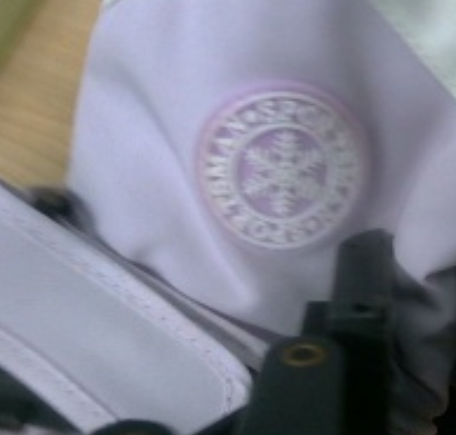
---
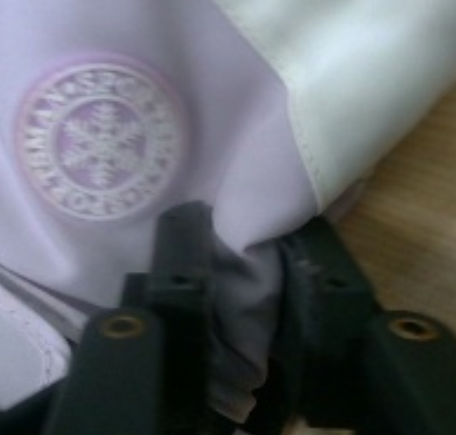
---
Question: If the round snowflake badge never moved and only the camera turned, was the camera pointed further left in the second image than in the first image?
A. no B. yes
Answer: A.

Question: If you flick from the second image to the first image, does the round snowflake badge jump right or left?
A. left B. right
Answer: B.

